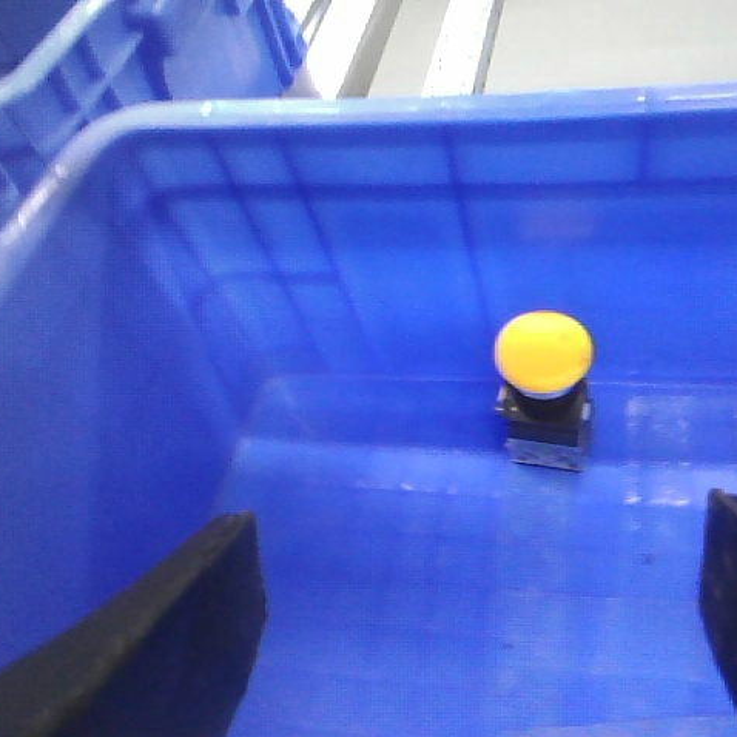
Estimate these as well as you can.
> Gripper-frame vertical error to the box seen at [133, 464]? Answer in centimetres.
8.1 down
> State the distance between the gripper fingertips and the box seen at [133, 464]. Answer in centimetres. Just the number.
23.9
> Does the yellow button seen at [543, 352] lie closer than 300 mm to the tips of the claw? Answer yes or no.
Yes.
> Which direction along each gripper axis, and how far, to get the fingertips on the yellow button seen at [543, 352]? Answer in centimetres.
2.6 right / 3.5 down / 18.4 forward
